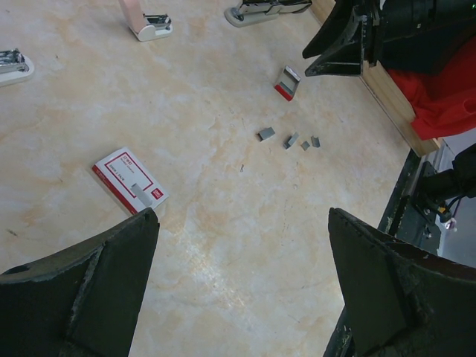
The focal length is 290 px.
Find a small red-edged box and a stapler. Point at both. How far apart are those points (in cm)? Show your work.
Small red-edged box: at (123, 174), depth ≈ 28.2 cm
Stapler: at (250, 11), depth ≈ 51.6 cm
Difference across the image ≈ 32.3 cm
Depth difference = 51.6 - 28.2 = 23.4 cm
Total distance = sqrt(difference across the image^2 + depth difference^2) = sqrt(32.3^2 + 23.4^2) = 39.9 cm
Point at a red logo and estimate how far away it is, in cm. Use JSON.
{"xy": [156, 193], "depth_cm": 29.5}
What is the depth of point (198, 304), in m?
0.289
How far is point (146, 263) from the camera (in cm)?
13.2
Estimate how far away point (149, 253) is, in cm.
13.5
